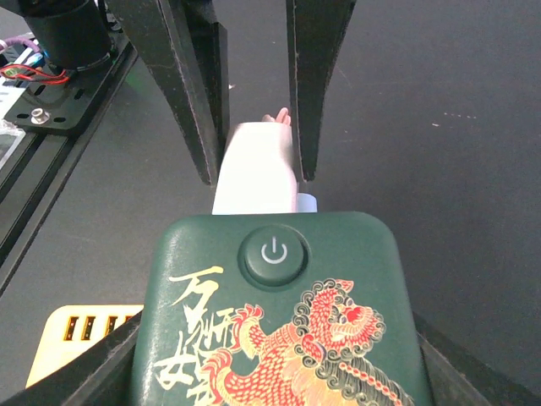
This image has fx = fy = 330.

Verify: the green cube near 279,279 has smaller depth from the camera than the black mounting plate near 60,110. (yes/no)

Yes

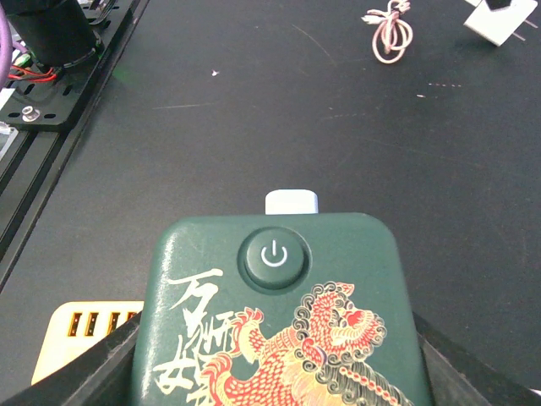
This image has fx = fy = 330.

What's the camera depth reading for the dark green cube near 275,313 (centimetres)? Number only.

6.8

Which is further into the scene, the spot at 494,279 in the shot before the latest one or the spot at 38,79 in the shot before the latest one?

spot at 38,79 in the shot before the latest one

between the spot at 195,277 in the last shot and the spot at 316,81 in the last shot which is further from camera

spot at 316,81 in the last shot

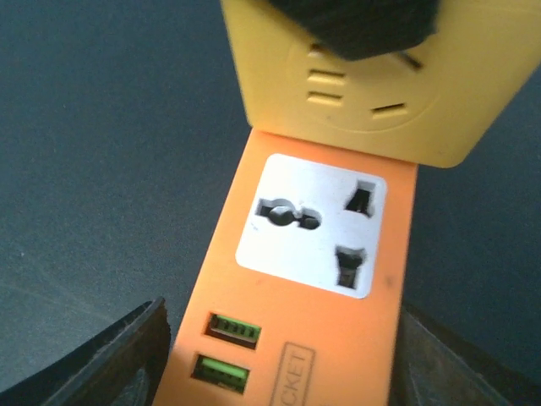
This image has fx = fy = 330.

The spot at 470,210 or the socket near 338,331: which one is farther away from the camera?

spot at 470,210

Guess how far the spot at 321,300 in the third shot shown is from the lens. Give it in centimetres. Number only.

7.8

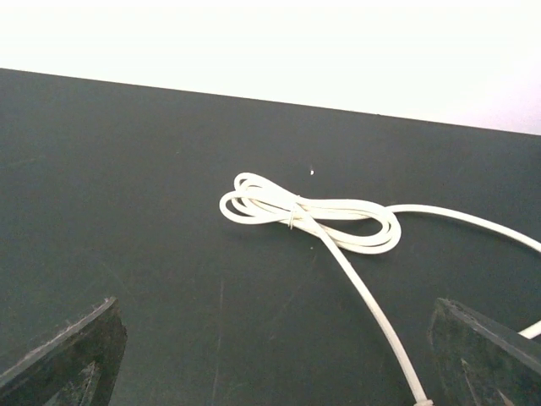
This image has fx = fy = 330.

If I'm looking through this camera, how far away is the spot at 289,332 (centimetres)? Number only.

26.1

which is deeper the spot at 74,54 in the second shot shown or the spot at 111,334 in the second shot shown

spot at 74,54 in the second shot shown

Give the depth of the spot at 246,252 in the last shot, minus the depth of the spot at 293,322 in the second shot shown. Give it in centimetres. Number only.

24.8

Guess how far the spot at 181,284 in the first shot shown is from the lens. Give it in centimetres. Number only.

7.1

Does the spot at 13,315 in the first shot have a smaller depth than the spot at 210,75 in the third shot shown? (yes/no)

No

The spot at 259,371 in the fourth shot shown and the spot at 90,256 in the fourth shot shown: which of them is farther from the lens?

spot at 90,256 in the fourth shot shown

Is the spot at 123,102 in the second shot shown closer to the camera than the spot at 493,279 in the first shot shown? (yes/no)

No

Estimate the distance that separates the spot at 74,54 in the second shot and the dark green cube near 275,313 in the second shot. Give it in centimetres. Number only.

35.9

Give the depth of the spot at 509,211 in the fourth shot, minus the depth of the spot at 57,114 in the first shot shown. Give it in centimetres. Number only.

5.5

